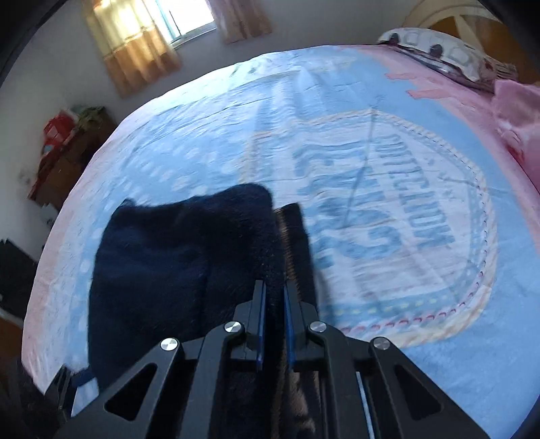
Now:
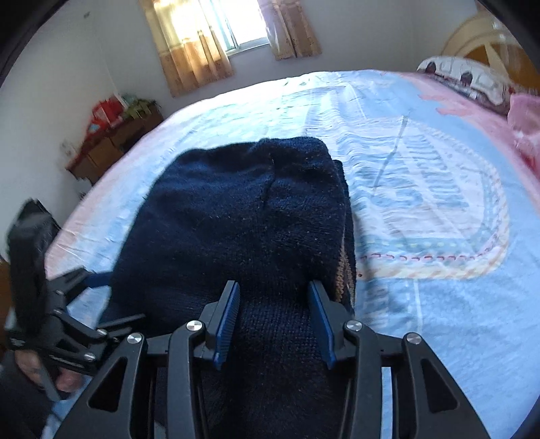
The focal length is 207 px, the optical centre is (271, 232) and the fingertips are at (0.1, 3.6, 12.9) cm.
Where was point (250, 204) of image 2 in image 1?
[186, 312]
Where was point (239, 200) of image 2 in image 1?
[175, 304]
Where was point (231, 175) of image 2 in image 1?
[164, 256]
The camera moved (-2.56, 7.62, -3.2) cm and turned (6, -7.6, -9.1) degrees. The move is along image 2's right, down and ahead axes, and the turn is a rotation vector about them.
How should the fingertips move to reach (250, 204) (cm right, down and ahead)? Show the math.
In image 1: (186, 312)
Lens distortion: significant, but it mostly cancels in the depth
Without the rotation = (186, 312) rotated by (-6, 7.6, 9.1) degrees = (201, 321)
Shift in y = 321 − 204 = 117 px
Pixels from centre = 321 − 232 = 89 px
Depth = (focal length × move down − pixels from centre × move ahead) ÷ shift = (207 × 7.62 − 89 × (-3.2)) ÷ 117 = (1577.34 − (-284.8)) ÷ 117 = 1862.14 ÷ 117 = 15.9 cm
Right of the camera = (x − centre x) × depth ÷ focal length = (250 − 271) × 15.9 ÷ 207 = -1.6 cm
Down from the camera = (y − centre y) × depth ÷ focal length = (204 − 232) × 15.9 ÷ 207 = -2.2 cm
From the fingertips = (right, down, depth) − fingertips = (-1.6, -2.2, 15.9) − (0.1, 3.6, 12.9) = (-1.7, -5.8, 3.0) cm
Between the fingers? no
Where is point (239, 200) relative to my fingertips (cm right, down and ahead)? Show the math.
In image 1: (175, 304)
Lens distortion: significant, but it mostly cancels in the depth
Without the rotation = (175, 304) rotated by (-6, 7.6, 9.1) degrees = (192, 310)
Shift in y = 310 − 200 = 110 px
Pixels from centre = 310 − 232 = 78 px
Depth = (focal length × move down − pixels from centre × move ahead) ÷ shift = (207 × 7.62 − 78 × (-3.2)) ÷ 110 = (1577.34 − (-249.6)) ÷ 110 = 1826.94 ÷ 110 = 16.6 cm
Right of the camera = (x − centre x) × depth ÷ focal length = (239 − 271) × 16.6 ÷ 207 = -2.6 cm
Down from the camera = (y − centre y) × depth ÷ focal length = (200 − 232) × 16.6 ÷ 207 = -2.6 cm
From the fingertips = (right, down, depth) − fingertips = (-2.6, -2.6, 16.6) − (0.1, 3.6, 12.9) = (-2.7, -6.2, 3.7) cm
Between the fingers? no
